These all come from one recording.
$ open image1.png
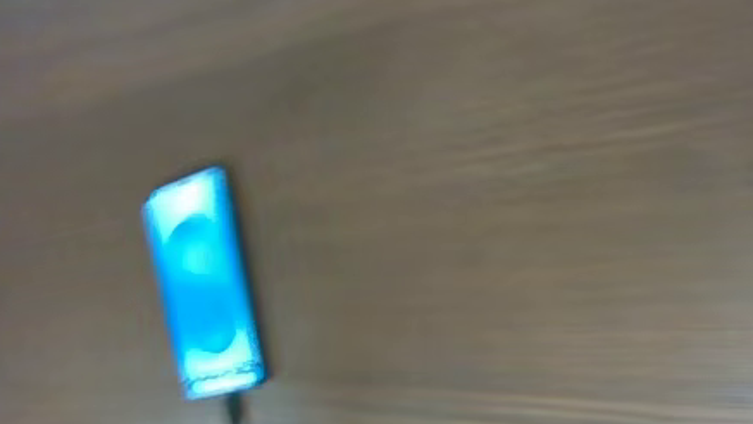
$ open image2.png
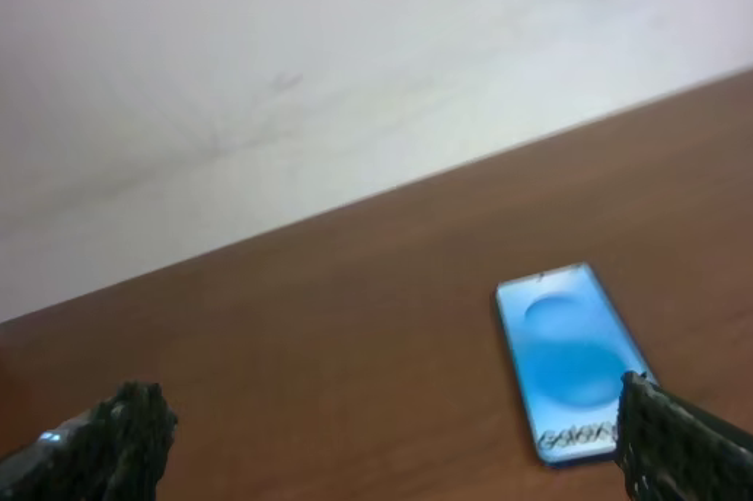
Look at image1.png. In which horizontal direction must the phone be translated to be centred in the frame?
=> right
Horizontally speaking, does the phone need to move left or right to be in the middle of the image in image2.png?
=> left
